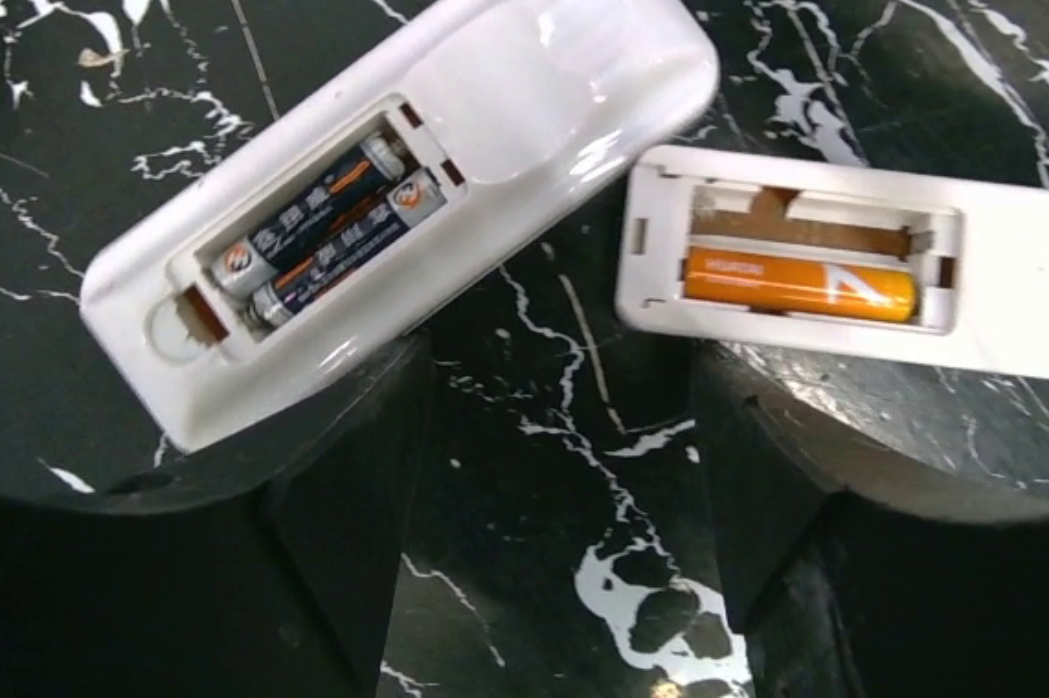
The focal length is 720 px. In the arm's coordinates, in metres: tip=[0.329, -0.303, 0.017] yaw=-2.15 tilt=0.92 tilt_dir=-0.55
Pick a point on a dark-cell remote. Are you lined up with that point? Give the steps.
Dark-cell remote: at (518, 100)
Going straight down, the gripper lands at: (558, 354)
Gap right in the image ≈ -0.008 m
Gap up in the image ≈ 0.050 m
Image right, in the arm's axes = (cos(yaw), sin(yaw)) = (cos(-2.15), sin(-2.15)) = (-0.547, -0.837)
Image up, in the arm's axes = (-sin(yaw), cos(yaw)) = (0.837, -0.547)
Move = gap right * image right + gap up * image up = -0.008 * (-0.547, -0.837) + 0.050 * (0.837, -0.547) = (0.046, -0.021) m
Goal = tip + move = (0.329, -0.303) + (0.046, -0.021) = (0.375, -0.324) m
Distance to move = sqrt(0.046^2 + (-0.021)^2) = 0.051 m
Lined up (within 0.02 m)? 0.051 >= 0.02, so no
